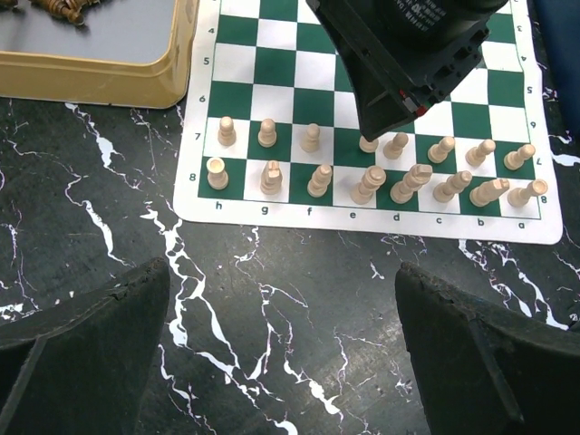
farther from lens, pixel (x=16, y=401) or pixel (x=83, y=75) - Pixel (x=83, y=75)
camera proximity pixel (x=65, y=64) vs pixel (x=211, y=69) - Pixel (x=65, y=64)
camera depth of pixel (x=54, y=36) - 13.7 inches
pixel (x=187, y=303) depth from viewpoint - 11.7 inches
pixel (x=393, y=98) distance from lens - 9.4 inches
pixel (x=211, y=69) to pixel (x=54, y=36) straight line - 5.7 inches
